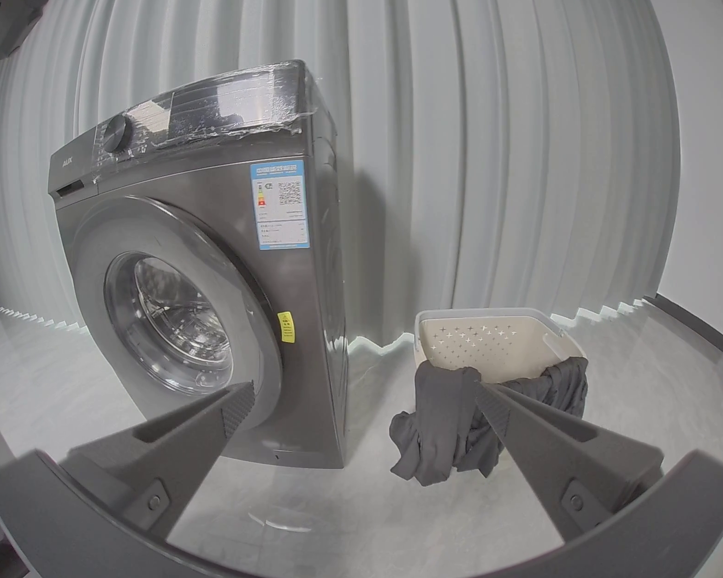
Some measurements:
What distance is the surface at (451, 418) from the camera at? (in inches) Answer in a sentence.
The estimated depth of the surface at (451, 418) from the camera is 15.9 inches.
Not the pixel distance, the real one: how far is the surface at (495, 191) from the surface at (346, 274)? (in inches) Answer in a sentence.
The distance separating the surface at (495, 191) and the surface at (346, 274) is roughly 25.0 inches.
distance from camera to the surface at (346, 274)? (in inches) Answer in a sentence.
The surface at (346, 274) is at a depth of 35.5 inches.
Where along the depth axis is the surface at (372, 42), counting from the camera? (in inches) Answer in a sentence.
Relative to the camera, the surface at (372, 42) sits at a depth of 21.6 inches.
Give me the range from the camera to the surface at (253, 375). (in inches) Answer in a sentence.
Measured from the camera, the surface at (253, 375) is 13.8 inches away.
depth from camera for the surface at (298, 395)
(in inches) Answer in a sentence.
From where the picture was taken, the surface at (298, 395) is about 16.5 inches away.
